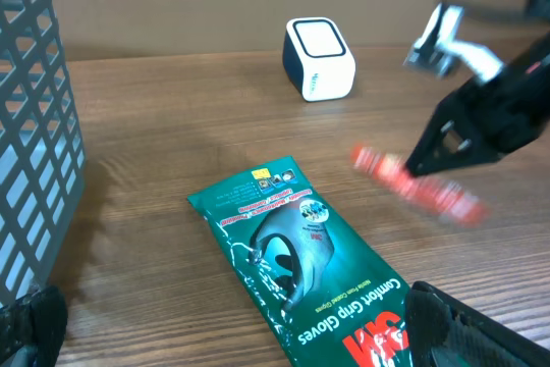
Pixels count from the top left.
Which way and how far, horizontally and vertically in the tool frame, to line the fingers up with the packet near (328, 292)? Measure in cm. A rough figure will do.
right: 8, down: 14
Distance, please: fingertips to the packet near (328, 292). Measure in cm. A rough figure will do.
22
